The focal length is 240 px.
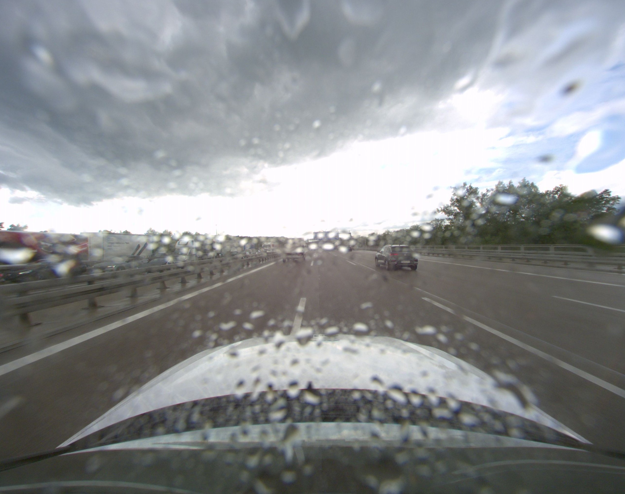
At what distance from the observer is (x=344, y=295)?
732 cm

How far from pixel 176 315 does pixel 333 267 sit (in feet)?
39.0

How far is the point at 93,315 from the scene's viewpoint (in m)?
5.23

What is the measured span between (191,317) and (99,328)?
5.08ft

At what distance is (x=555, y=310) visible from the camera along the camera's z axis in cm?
523

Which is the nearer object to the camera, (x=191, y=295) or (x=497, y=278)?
(x=191, y=295)

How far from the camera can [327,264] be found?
18.6 m

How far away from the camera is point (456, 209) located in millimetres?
44725

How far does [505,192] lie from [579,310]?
1622 inches

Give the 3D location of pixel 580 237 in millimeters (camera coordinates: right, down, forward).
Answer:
(38223, -1346, 33287)

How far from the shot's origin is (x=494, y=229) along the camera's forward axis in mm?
40357

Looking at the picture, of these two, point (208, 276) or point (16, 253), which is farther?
point (16, 253)

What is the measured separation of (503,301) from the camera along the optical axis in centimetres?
615

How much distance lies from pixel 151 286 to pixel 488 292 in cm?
1156

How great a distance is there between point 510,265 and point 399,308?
587 inches

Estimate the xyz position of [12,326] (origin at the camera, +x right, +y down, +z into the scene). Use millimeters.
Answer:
(-5588, 1455, 4520)

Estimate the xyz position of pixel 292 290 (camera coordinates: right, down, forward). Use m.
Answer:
(-0.68, 1.47, 8.16)

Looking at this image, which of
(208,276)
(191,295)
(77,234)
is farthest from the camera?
(77,234)

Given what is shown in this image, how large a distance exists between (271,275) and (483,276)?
33.3 ft

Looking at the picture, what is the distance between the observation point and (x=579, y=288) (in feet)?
25.1

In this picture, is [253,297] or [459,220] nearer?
[253,297]

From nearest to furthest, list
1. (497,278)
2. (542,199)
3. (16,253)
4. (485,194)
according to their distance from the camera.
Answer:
(497,278), (16,253), (542,199), (485,194)

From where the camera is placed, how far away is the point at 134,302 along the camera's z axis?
20.9ft
